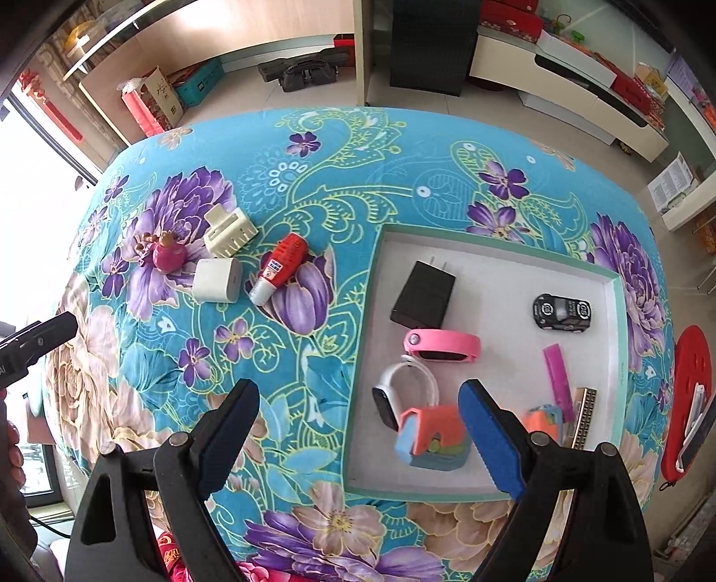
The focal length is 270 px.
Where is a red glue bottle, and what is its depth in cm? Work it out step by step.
Pixel: (282, 267)
Endpoints: (251, 300), (303, 238)
Size in the image = sqrt((303 - 251)^2 + (300 - 238)^2) = 81 px
Physical size: about 7.4 cm
Depth = focal length * physical size / size in the image = 270 * 7.4 / 81 = 24.7 cm
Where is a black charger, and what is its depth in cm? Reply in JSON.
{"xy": [425, 296], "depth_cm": 21.4}
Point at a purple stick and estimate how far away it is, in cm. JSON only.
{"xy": [557, 376], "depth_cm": 20.4}
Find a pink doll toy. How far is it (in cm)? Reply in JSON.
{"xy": [166, 253], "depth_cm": 23.6}
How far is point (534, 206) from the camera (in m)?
0.257
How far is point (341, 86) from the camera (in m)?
0.911
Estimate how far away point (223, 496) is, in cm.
20.0
